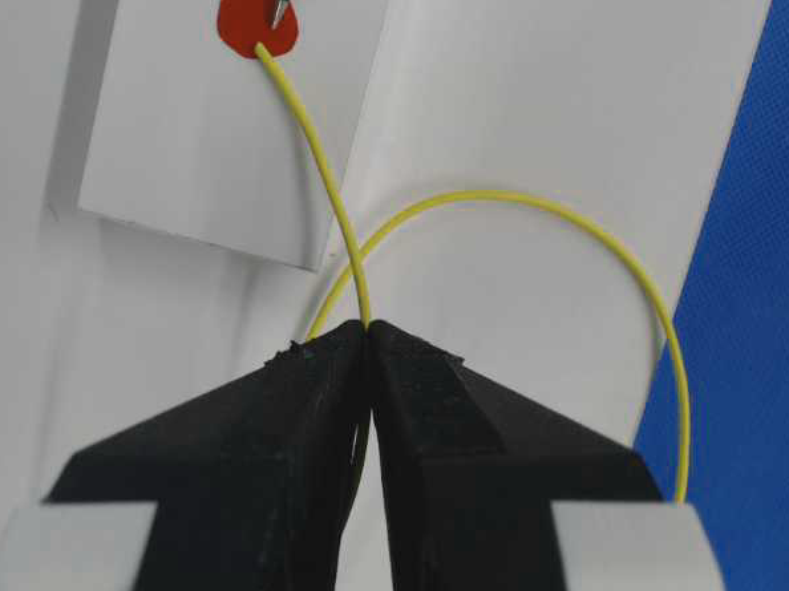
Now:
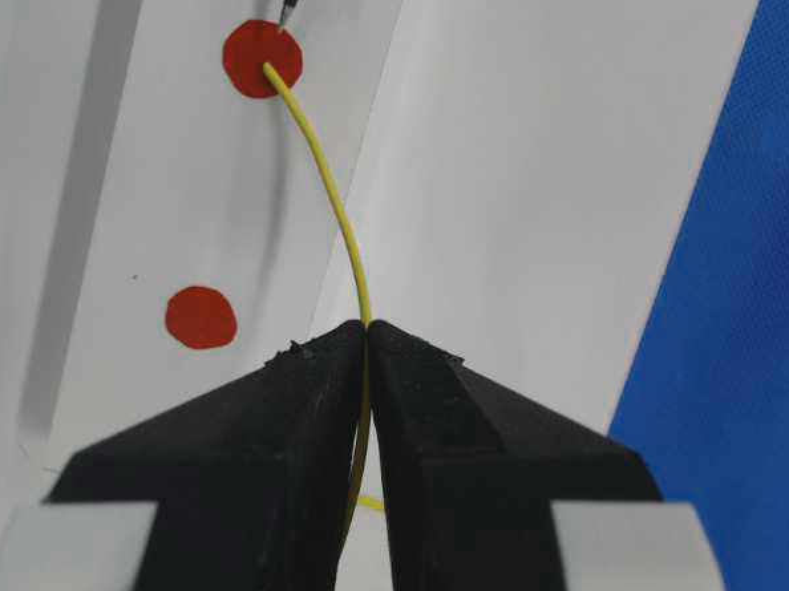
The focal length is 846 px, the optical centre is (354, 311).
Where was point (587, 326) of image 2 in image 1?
[681, 67]
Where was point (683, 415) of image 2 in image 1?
[787, 182]
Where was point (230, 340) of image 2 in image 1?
[290, 49]
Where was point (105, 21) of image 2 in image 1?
out of view
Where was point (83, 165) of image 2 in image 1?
out of view
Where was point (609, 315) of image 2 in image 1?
[704, 55]
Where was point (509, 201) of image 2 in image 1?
out of view
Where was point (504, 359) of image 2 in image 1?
[589, 106]
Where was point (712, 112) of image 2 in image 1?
out of view
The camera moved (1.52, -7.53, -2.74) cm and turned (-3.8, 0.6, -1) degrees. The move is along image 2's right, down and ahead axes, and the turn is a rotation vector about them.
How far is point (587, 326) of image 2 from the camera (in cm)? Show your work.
Same point in image 1: (681, 67)
Lens distortion: small
Corrected for the turn = (681, 67) rotated by (3.8, -0.6, 1) degrees = (683, 12)
Disparity in y = 12 - 326 = -314 px
Pixels from centre = 12 - 311 = -299 px
Depth = (focal length × move down - pixels from centre × move ahead) / disparity = (846 × (-7.53) - (-299) × (-2.74)) / (-314) = (-6370.38 - 819.26) / (-314) = -7189.64 / (-314) = 22.9 cm
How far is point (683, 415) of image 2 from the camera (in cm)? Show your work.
Same point in image 1: (787, 182)
Lens distortion: small
Corrected for the turn = (787, 182) rotated by (3.8, -0.6, 1) degrees = (784, 132)
Disparity in y = 132 - 415 = -283 px
Pixels from centre = 132 - 311 = -179 px
Depth = (focal length × move down - pixels from centre × move ahead) / disparity = (846 × (-7.53) - (-179) × (-2.74)) / (-283) = (-6370.38 - 490.46) / (-283) = -6860.84 / (-283) = 24.2 cm
